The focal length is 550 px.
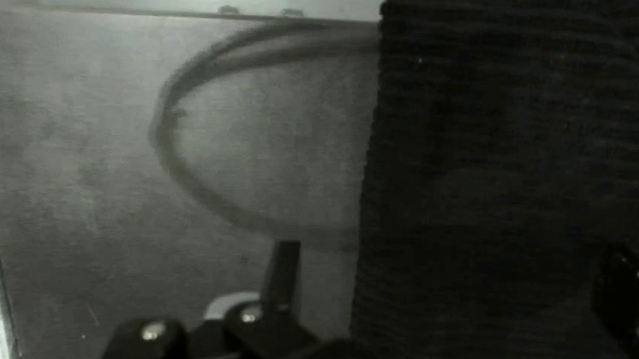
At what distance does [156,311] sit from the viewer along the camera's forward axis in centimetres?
27.5

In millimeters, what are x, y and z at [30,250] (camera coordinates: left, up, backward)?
(142, -35, -278)

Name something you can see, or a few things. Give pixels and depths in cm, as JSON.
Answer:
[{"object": "black ribbed cloth", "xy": [507, 162], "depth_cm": 19.2}, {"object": "dark gray countertop", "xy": [79, 199], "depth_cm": 26.5}]

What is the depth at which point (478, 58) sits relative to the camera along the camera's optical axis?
185 millimetres

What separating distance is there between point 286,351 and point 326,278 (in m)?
0.16

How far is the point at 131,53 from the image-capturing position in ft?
0.79

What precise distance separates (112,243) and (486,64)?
190 mm

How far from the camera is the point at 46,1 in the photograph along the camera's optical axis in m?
1.10

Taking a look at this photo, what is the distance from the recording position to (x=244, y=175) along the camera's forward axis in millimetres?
246

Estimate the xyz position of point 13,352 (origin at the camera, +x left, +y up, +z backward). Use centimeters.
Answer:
(16.3, -9.3, -29.9)

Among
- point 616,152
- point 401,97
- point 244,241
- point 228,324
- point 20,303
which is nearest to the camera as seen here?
point 228,324

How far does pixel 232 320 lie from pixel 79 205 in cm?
18.1

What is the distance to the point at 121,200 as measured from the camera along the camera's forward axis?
261 mm

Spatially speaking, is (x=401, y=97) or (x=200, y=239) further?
(x=200, y=239)

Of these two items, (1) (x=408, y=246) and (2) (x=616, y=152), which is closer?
(2) (x=616, y=152)

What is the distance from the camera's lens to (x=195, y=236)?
0.850 ft

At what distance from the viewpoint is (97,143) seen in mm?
255

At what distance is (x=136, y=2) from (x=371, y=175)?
3.269 ft
